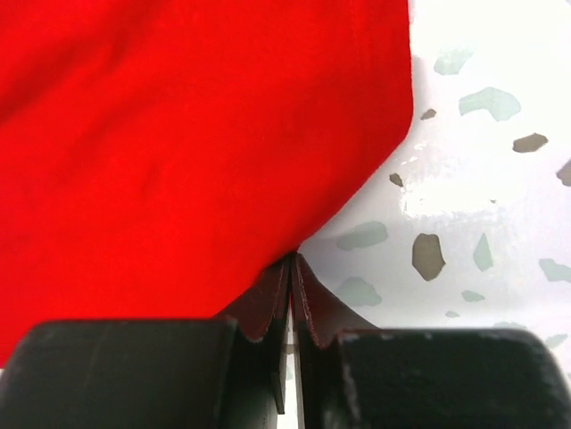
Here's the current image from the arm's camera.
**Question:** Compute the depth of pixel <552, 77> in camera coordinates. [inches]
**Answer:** 4.4

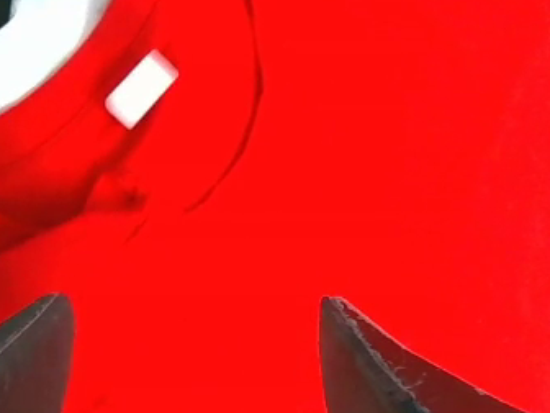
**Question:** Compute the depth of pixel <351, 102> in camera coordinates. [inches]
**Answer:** 12.4

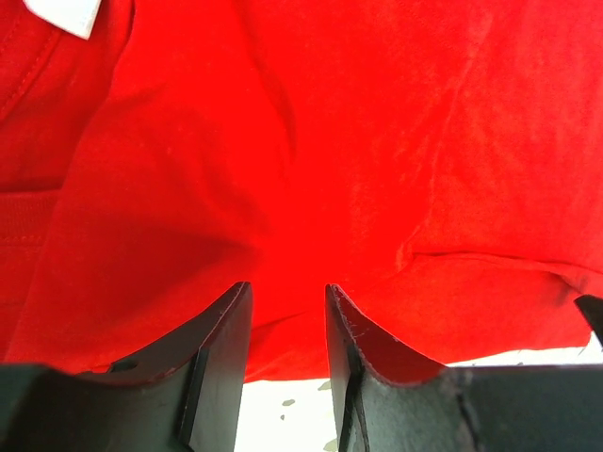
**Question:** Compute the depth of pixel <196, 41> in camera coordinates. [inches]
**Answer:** 5.2

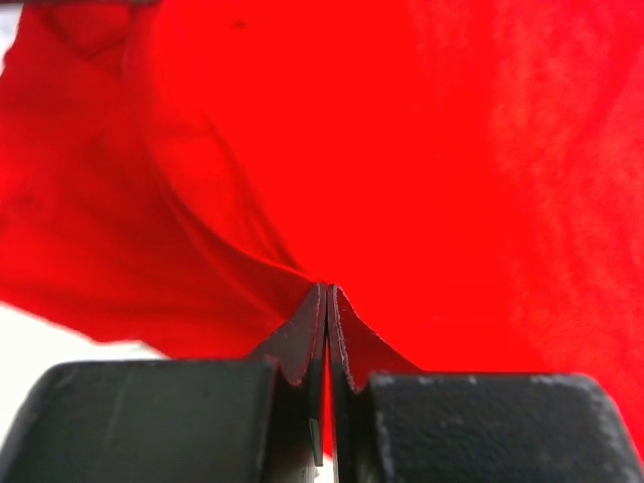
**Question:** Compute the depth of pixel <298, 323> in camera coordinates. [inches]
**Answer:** 4.1

